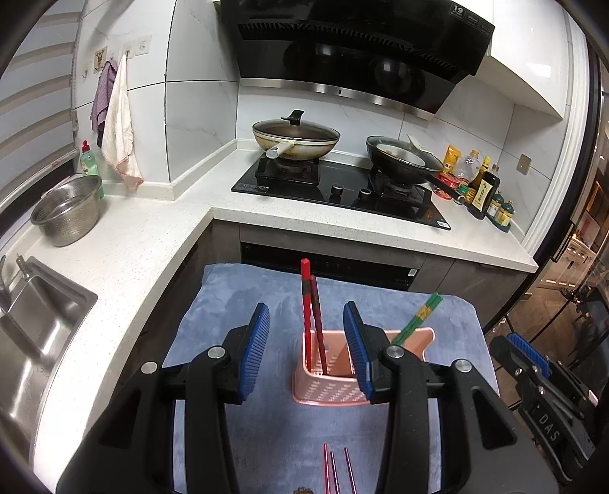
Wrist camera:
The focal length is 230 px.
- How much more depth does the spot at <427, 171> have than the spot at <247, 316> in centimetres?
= 24.4
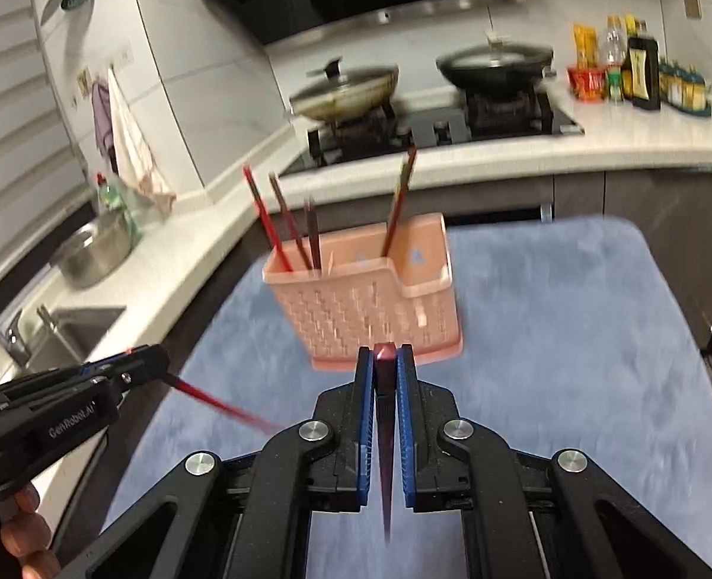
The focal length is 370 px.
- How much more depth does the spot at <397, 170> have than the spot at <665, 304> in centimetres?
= 38.7
